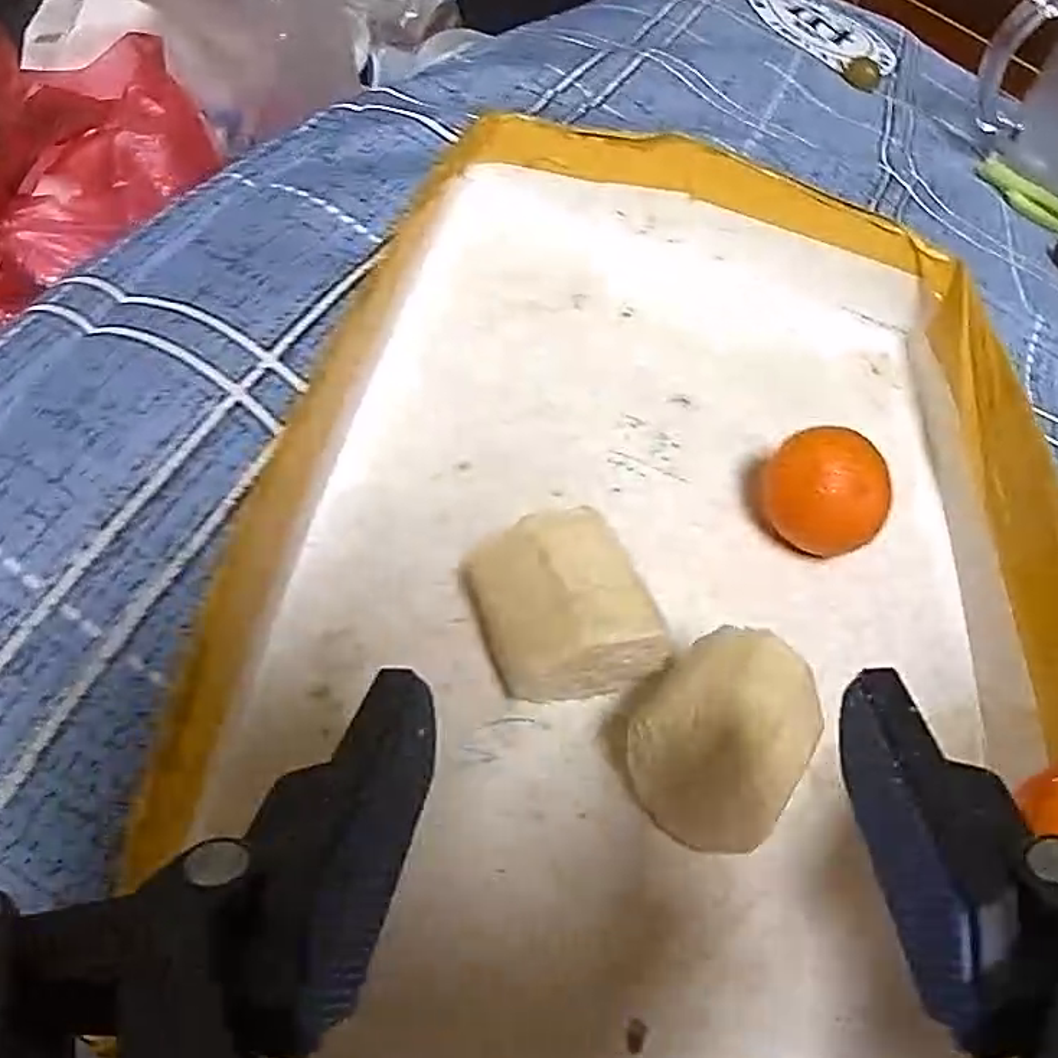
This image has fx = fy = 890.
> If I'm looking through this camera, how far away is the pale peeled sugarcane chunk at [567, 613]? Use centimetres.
Approx. 17.3 cm
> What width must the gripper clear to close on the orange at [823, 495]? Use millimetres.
Approx. 35 mm
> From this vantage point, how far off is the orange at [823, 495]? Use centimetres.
Approx. 22.7 cm
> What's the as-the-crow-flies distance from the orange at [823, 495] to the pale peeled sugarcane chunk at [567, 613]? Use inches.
Approx. 3.3 in
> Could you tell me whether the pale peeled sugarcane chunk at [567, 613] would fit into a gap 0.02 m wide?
No
